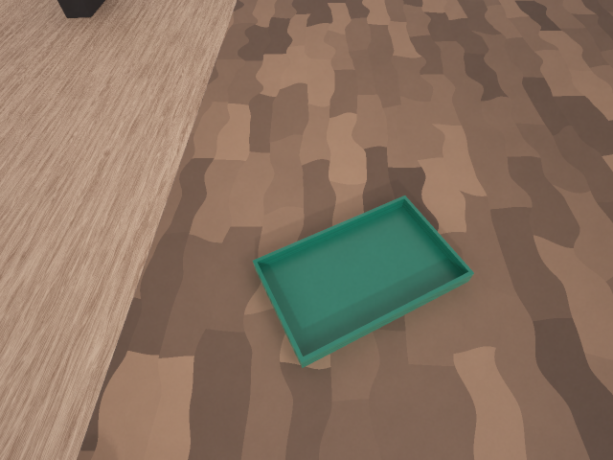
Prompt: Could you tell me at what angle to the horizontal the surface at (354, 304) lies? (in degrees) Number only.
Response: 0

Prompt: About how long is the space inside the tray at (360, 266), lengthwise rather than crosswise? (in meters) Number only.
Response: 0.128

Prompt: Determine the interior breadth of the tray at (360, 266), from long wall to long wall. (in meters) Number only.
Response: 0.076

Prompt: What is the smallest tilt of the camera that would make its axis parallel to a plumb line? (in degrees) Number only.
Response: 36

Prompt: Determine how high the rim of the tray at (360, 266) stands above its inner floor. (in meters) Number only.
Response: 0.010

